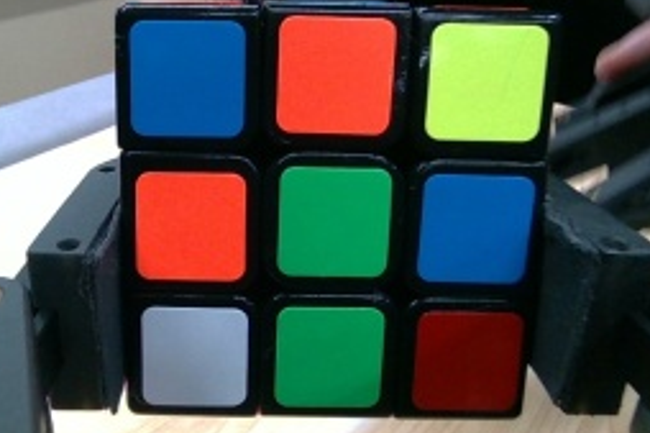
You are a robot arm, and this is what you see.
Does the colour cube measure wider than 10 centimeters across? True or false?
False
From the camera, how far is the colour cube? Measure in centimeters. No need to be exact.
8
